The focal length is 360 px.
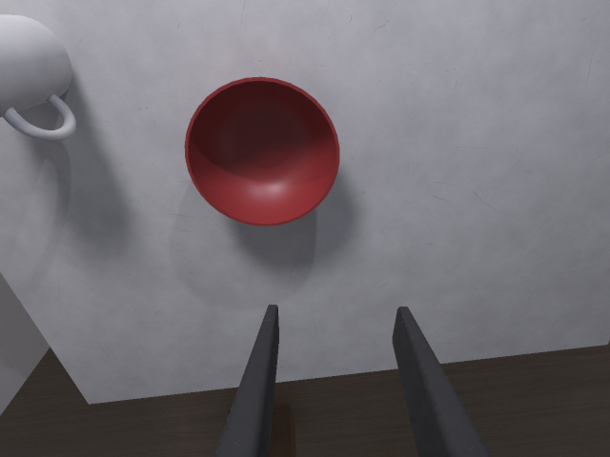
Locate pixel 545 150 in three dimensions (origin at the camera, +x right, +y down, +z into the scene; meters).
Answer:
(0.269, -0.087, 0.402)

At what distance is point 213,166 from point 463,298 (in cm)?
38.1

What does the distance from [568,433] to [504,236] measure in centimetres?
238.7

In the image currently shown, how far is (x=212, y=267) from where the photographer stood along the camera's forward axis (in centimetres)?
45.9

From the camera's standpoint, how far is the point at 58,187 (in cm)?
39.7

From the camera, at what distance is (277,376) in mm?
569

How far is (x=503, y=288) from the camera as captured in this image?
0.501 m

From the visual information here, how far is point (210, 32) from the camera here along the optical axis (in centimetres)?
33.0

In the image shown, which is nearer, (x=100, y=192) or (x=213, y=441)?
(x=100, y=192)

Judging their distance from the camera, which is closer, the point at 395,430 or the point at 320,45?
the point at 320,45

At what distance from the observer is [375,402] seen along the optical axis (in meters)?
1.859

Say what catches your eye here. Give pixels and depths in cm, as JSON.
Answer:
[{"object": "bowl", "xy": [262, 151], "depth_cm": 38.4}, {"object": "mug", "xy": [33, 75], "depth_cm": 28.8}]

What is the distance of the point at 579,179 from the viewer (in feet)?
1.385

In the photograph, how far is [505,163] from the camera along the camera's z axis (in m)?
0.408

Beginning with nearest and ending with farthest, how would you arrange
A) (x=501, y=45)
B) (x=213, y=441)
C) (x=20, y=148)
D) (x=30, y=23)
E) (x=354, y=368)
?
1. (x=30, y=23)
2. (x=501, y=45)
3. (x=20, y=148)
4. (x=354, y=368)
5. (x=213, y=441)

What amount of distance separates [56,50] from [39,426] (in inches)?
87.03

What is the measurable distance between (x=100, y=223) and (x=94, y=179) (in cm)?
5.5

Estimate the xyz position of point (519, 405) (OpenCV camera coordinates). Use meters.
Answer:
(1.151, 0.947, 1.931)
